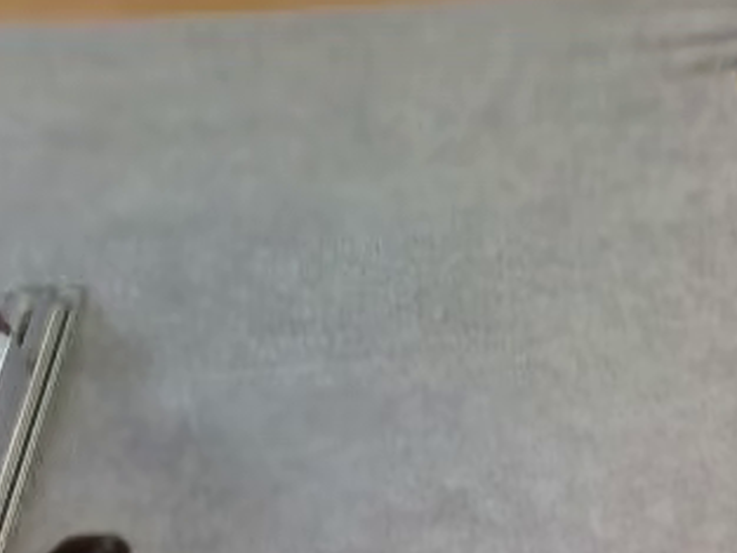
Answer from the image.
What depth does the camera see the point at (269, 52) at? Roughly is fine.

66 centimetres

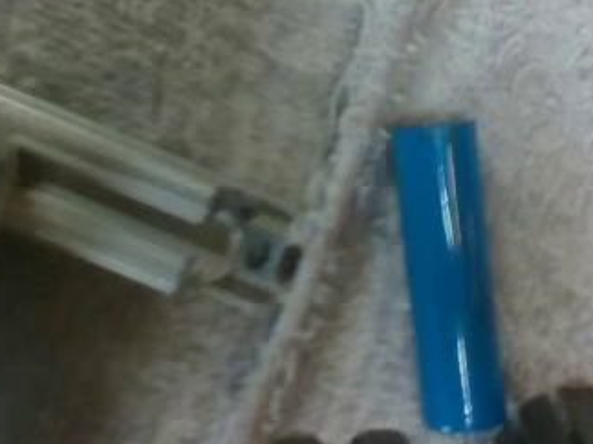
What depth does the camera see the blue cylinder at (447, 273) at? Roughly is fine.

23 centimetres

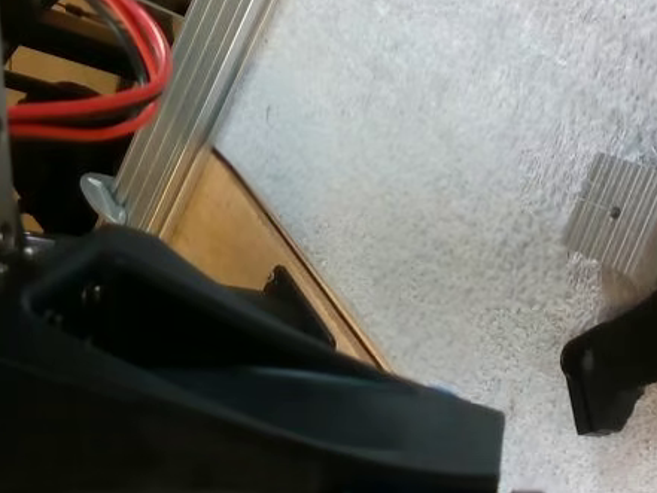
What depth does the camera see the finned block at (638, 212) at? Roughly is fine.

33 centimetres

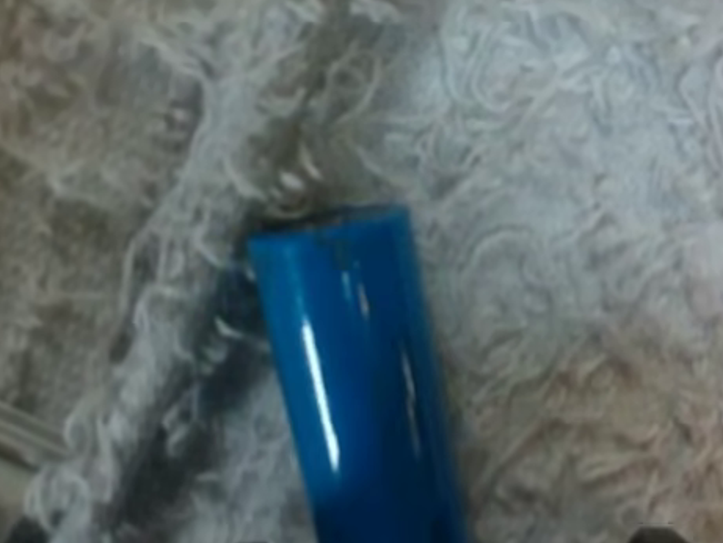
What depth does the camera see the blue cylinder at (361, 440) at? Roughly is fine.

10 centimetres

